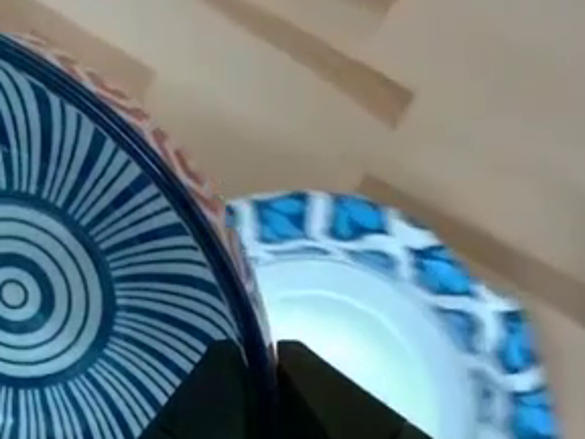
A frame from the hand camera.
Please tell me the depth of the surface at (187, 336) as seen from the camera. Round it. Spell it out.
=> Five inches
please estimate depth for the surface at (191, 330)
Round it. Spell it out.
=> Five inches
what depth is the surface at (518, 289) at
Round it. Spell it out.
=> Ten inches
What's the range from the camera to the surface at (161, 277)? Round it. Spell it out.
=> Five inches
Need the farther of the surface at (267, 98) and the surface at (153, 246) from the camera.
=> The surface at (267, 98)
Along the viewing direction, how far away is the surface at (128, 287)? Round it. Spell it out.
=> Five inches
